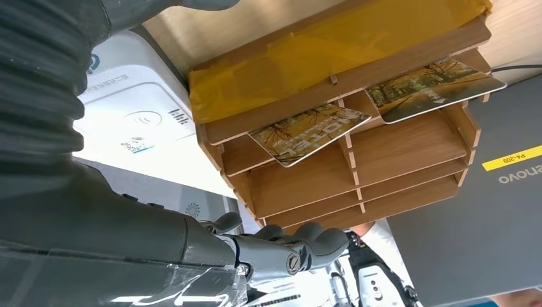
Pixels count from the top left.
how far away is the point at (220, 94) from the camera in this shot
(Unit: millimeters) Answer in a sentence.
From where the picture was taken, the point at (220, 94) is about 197 millimeters away.
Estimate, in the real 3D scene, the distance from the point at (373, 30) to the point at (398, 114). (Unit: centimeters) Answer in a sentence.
The vector from the point at (373, 30) to the point at (398, 114) has a length of 8 centimeters.
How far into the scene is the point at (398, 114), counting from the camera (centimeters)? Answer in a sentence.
The distance from the camera to the point at (398, 114) is 14 centimeters.
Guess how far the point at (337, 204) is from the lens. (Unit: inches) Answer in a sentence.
Looking through the camera, the point at (337, 204) is about 11 inches away.
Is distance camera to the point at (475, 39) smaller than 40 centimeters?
Yes
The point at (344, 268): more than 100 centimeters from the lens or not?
Yes
